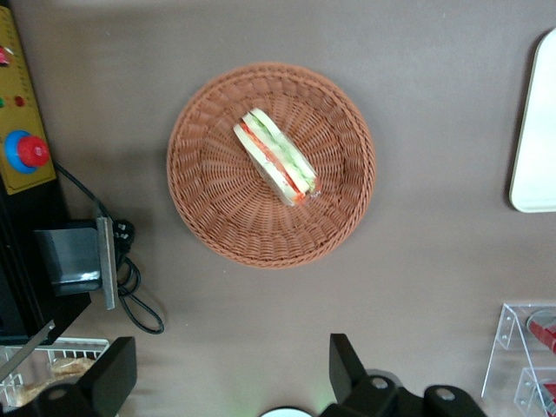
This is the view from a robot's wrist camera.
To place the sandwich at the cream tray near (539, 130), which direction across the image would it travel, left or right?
right
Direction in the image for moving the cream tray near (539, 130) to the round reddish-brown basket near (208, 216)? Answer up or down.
down
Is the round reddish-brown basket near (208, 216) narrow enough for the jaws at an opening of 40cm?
yep
